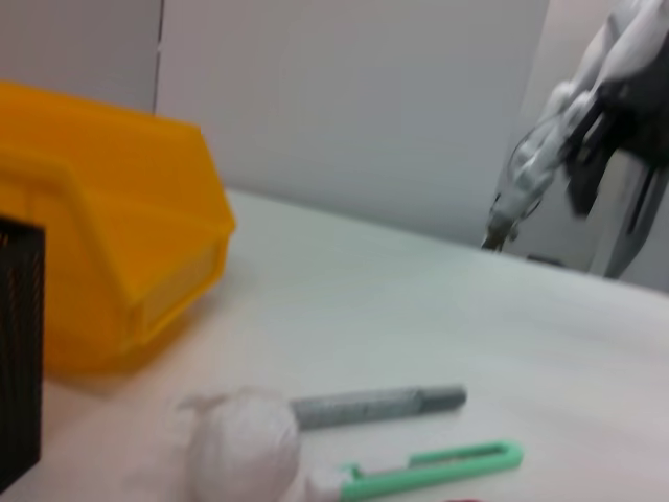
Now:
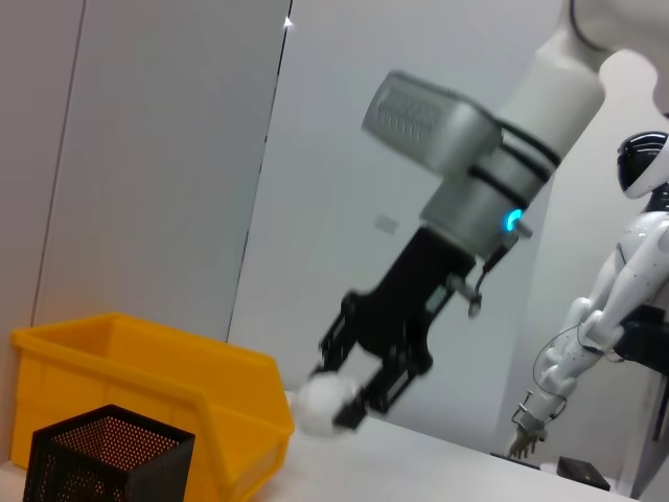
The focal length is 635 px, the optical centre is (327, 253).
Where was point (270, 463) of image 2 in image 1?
[203, 272]
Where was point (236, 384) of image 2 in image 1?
[148, 168]
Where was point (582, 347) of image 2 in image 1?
[563, 137]
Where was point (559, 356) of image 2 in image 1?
[536, 149]
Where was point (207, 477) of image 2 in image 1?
[97, 295]
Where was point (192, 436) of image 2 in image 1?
[39, 231]
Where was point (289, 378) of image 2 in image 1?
[233, 175]
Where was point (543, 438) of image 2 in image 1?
[514, 237]
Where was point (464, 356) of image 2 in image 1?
[453, 133]
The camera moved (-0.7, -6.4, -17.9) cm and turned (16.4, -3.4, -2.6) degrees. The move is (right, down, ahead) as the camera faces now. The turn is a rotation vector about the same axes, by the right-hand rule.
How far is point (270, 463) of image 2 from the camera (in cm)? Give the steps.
Same point in image 1: (203, 272)
Lens distortion: small
Corrected for the turn = (203, 272) rotated by (-16.4, 3.4, 2.6) degrees = (232, 454)
Disparity in x = 232 - 270 = -38 px
Pixels from centre = 232 - 327 = -95 px
Depth = (focal length × move right - pixels from centre × move ahead) / disparity = (635 × (-0.7) - (-95) × (-17.9)) / (-38) = (-444.5 - 1700.5) / (-38) = -2145 / (-38) = 56.4 cm
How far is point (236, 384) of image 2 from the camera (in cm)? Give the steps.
Same point in image 1: (148, 168)
Lens distortion: small
Corrected for the turn = (148, 168) rotated by (-16.4, 3.4, 2.6) degrees = (188, 344)
Disparity in x = 188 - 236 = -48 px
Pixels from centre = 188 - 327 = -139 px
Depth = (focal length × move right - pixels from centre × move ahead) / disparity = (635 × (-0.7) - (-139) × (-17.9)) / (-48) = (-444.5 - 2488.1) / (-48) = -2932.6 / (-48) = 61.1 cm
